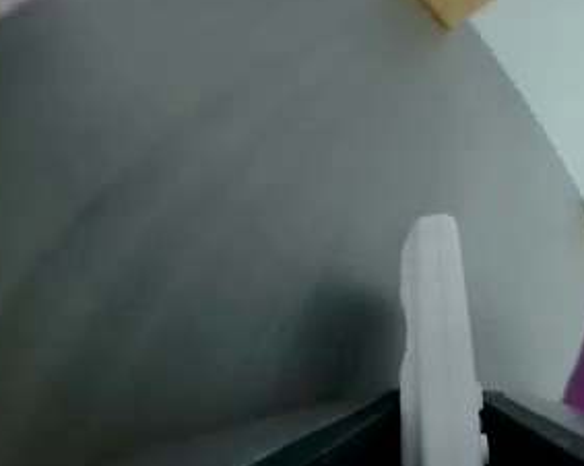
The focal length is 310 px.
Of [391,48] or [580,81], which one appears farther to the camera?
[580,81]

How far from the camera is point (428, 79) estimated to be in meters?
0.242

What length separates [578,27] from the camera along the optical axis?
359 mm

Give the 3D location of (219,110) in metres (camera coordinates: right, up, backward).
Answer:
(-0.029, 0.046, -0.124)

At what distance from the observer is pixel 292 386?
0.315ft

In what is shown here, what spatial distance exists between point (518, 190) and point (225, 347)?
32.3 cm

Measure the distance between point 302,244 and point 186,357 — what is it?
5.5 centimetres

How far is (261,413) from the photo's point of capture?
8.9 cm

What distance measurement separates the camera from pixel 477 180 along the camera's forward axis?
0.722 feet

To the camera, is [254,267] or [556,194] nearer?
[254,267]

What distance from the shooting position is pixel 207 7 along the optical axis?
141 millimetres

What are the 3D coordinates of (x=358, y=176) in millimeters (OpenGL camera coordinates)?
(30, 28, -148)

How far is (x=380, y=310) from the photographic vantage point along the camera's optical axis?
4.87 inches

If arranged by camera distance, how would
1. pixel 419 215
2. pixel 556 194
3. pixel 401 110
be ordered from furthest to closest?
pixel 556 194
pixel 401 110
pixel 419 215

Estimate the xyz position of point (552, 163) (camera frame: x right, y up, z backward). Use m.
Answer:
(0.473, 0.145, -0.440)

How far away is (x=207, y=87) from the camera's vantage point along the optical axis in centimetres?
12.5

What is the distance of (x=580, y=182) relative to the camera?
1.767 ft

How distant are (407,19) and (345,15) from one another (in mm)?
121

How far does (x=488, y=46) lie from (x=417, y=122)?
1.628ft

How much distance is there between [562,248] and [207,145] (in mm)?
416

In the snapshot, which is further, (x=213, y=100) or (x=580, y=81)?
(x=580, y=81)

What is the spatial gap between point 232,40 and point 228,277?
0.108 metres

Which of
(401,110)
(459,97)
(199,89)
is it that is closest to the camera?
(199,89)
